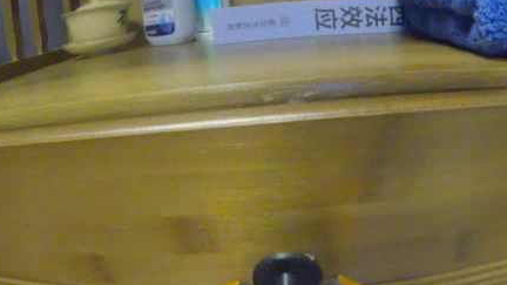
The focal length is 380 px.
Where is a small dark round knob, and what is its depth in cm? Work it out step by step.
Location: (285, 278)
Edge pixels: (254, 276), (322, 276)
Size in pixels = 322 - 254 = 68 px
Actual size ≈ 2.6 cm
Depth = focal length · actual size / size in pixels = 380 · 2.6 / 68 = 14.5 cm
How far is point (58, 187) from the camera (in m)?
0.13
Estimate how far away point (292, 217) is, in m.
0.14
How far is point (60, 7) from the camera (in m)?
0.40
